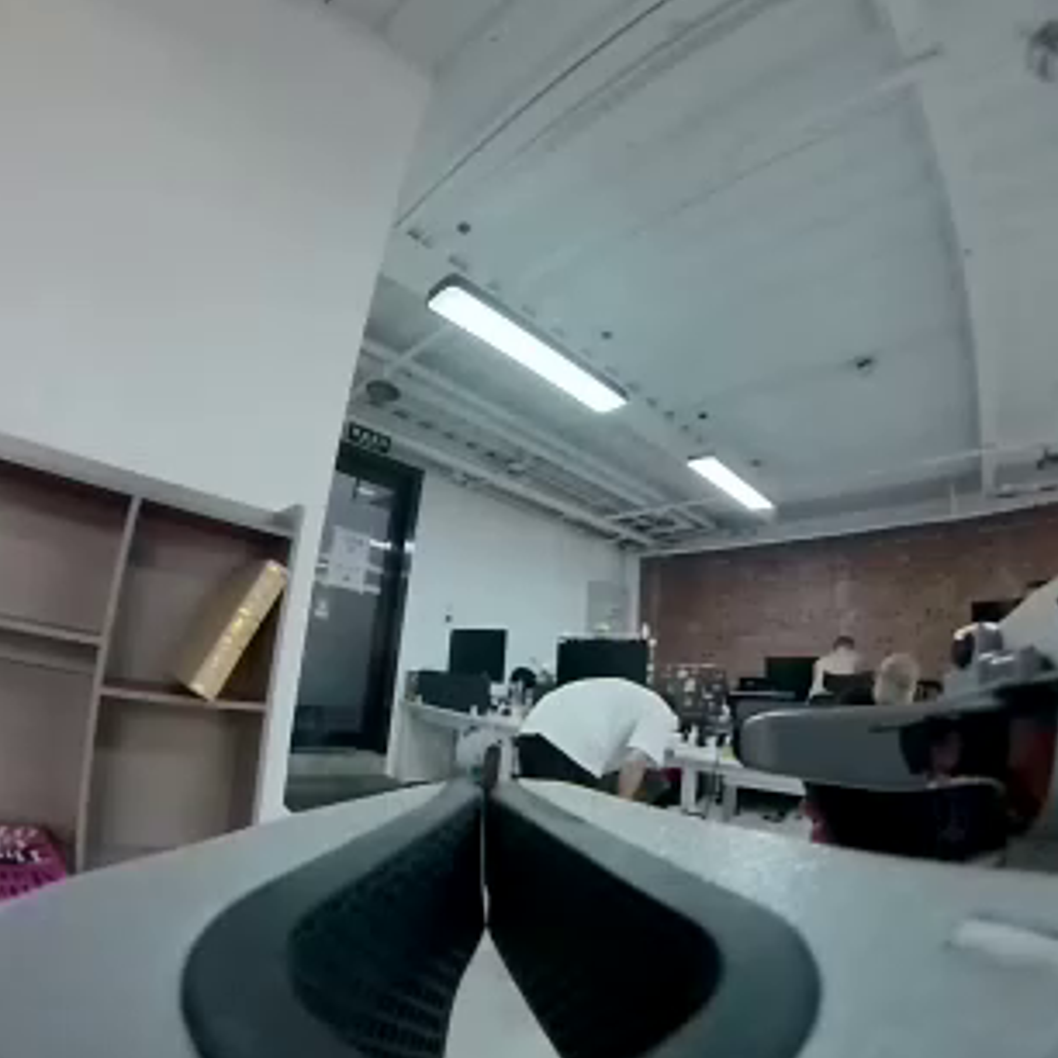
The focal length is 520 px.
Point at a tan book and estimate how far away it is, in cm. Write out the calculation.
Pixel: (233, 630)
Endpoints: (191, 687), (267, 562)
Span in the image = sqrt((267 - 191)^2 + (687 - 562)^2) = 146 px
True span ≈ 21.3 cm
Distance from the camera = focal length * true span / span in the image = 520 * 21.3 / 146 = 75.9 cm
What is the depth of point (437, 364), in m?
3.284
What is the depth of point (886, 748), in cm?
16.2
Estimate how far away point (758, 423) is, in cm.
356.2
